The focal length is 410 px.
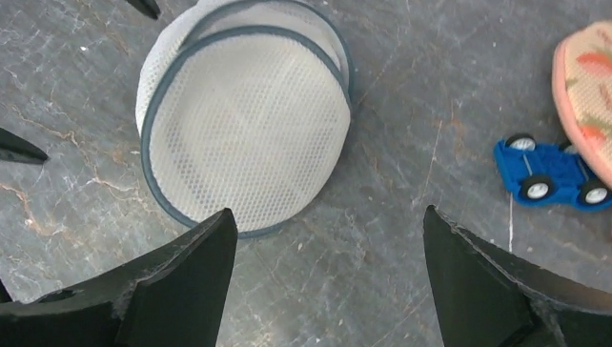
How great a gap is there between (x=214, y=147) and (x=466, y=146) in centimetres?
22.2

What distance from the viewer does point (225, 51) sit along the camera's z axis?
0.906 feet

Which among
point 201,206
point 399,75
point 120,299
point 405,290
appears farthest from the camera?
point 399,75

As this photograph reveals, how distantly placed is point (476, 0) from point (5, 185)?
461mm

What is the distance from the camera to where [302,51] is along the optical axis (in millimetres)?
300

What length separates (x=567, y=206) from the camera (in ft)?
1.169

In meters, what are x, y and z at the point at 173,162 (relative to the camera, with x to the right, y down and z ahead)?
(-0.091, -0.008, 0.290)

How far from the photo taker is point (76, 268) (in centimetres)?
36.3

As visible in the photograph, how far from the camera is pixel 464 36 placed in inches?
14.97

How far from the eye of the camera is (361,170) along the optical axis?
0.367m

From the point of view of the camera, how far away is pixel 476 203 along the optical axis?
35.9cm

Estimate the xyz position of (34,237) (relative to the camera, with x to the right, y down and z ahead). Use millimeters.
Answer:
(-232, 55, 368)

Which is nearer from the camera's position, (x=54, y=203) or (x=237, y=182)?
(x=237, y=182)

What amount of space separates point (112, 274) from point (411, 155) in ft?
1.016

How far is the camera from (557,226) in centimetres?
35.4

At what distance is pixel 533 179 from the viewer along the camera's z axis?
0.309 meters

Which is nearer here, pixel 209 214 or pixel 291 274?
pixel 209 214

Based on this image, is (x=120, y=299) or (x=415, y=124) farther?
(x=415, y=124)

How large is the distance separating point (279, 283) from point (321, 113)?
0.149m

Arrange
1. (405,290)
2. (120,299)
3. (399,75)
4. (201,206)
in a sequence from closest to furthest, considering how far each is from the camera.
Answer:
(120,299) → (201,206) → (405,290) → (399,75)

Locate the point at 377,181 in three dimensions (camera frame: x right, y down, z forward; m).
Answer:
(0.065, 0.007, 0.365)

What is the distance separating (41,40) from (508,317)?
0.449 metres

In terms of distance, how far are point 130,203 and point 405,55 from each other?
0.282 meters
